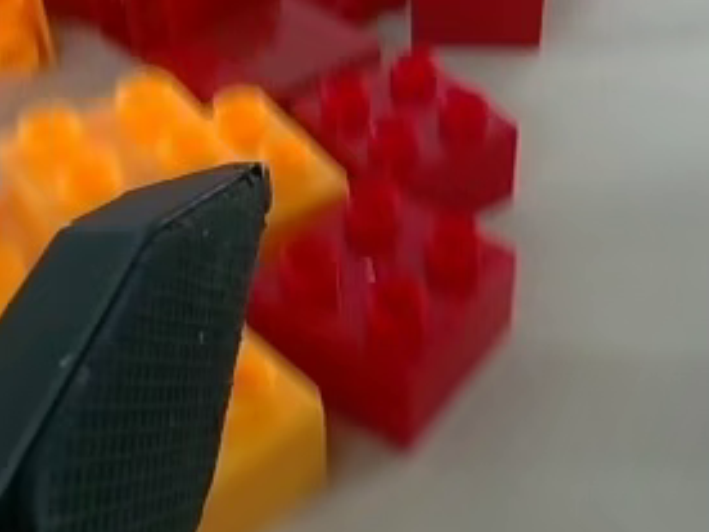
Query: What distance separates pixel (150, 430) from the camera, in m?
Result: 0.077
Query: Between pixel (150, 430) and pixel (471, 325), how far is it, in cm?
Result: 8.6
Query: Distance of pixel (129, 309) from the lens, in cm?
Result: 7.2
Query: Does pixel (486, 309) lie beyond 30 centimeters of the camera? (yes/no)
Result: no
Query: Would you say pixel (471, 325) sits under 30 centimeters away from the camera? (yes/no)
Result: yes
